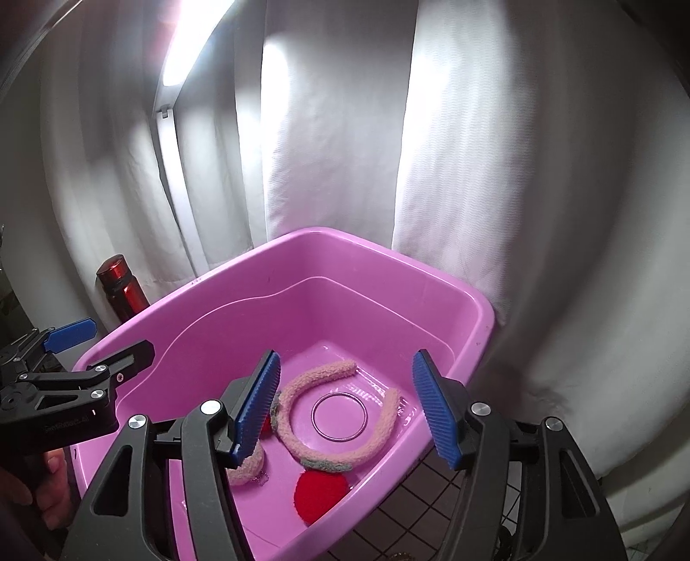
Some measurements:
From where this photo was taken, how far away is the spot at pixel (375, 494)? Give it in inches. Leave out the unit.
4.0
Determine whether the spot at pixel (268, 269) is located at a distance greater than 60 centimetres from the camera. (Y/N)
N
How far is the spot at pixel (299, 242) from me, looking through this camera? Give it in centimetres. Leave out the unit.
31.7
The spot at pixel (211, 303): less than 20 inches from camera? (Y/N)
Y
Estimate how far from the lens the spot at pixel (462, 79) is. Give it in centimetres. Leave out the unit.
12.5
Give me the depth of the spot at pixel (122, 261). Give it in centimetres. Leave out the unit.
32.7
